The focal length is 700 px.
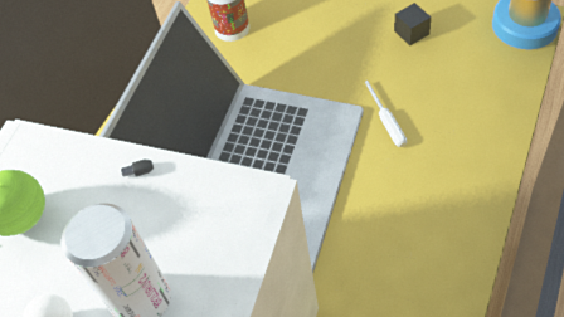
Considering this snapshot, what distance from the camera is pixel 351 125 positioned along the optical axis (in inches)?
44.47

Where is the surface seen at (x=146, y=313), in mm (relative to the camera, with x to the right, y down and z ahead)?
(-114, 131, 613)

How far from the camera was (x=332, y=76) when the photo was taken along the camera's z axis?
120.5 cm

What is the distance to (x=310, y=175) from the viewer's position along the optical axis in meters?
1.086

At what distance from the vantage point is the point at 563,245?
0.856 meters

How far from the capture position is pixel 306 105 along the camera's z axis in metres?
1.162

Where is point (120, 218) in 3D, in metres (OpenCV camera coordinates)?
(-0.122, 0.045, 0.540)

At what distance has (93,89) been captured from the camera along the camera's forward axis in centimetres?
165.8

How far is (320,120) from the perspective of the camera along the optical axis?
1.142 m

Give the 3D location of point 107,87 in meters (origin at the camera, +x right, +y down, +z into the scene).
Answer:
(-0.419, -0.173, 1.707)

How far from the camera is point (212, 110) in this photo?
1.128 m

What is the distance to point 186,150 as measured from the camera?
1.077 m
